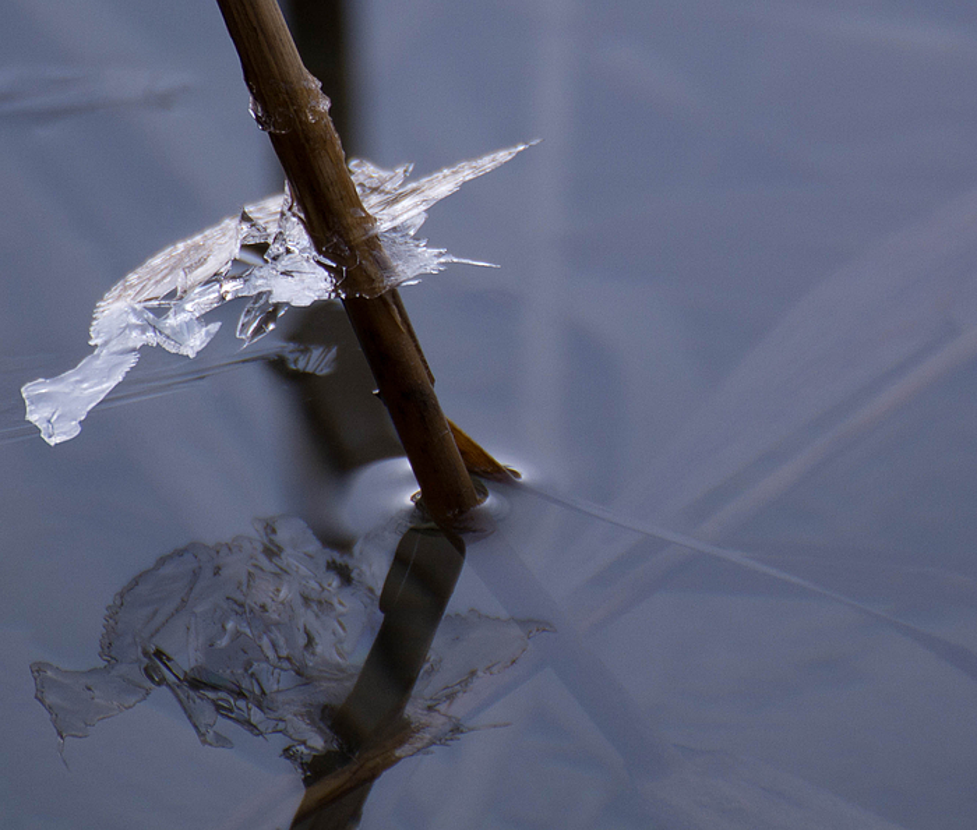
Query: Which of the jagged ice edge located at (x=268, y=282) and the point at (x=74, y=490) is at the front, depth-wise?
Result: The jagged ice edge located at (x=268, y=282)
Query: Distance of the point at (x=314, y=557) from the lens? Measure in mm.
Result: 186 millimetres
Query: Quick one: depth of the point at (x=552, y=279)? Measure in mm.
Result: 226 millimetres
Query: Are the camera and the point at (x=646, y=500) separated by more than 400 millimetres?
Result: No
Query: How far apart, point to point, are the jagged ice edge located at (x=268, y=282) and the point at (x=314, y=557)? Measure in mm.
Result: 42 millimetres
